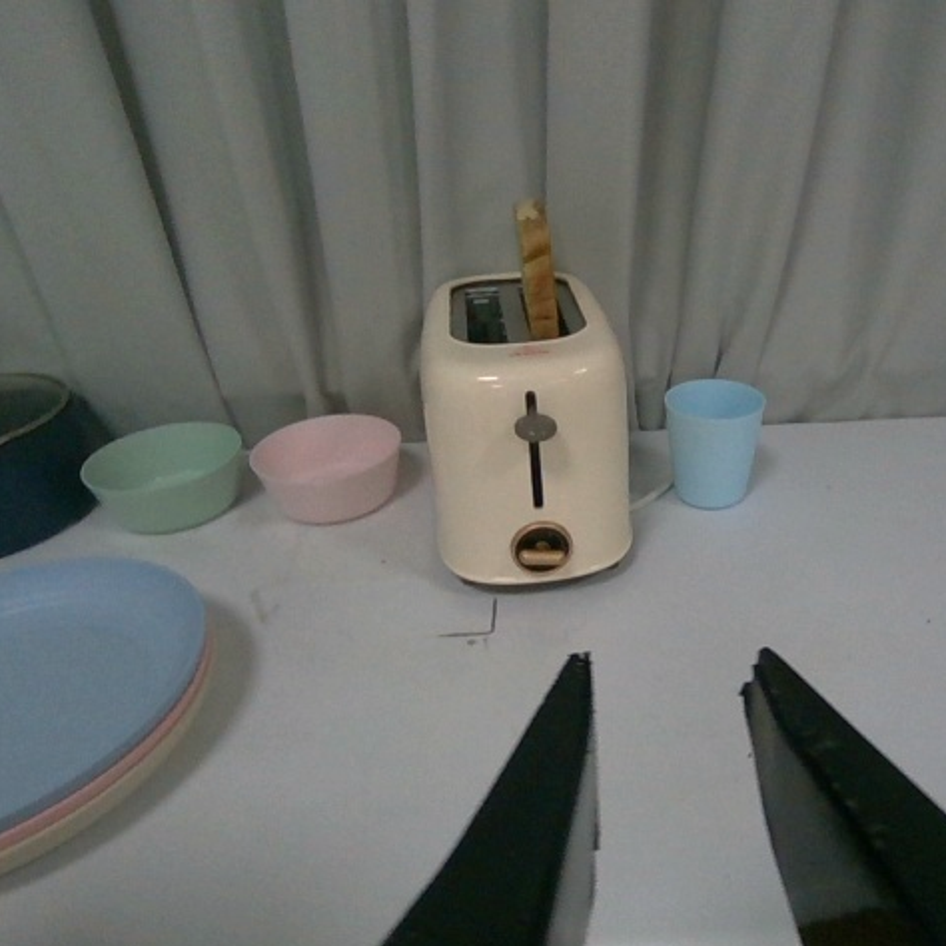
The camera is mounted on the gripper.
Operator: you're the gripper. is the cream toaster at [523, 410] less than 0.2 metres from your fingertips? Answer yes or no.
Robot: no
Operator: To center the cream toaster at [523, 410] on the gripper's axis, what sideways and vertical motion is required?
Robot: left: 0.037 metres and down: 0.125 metres
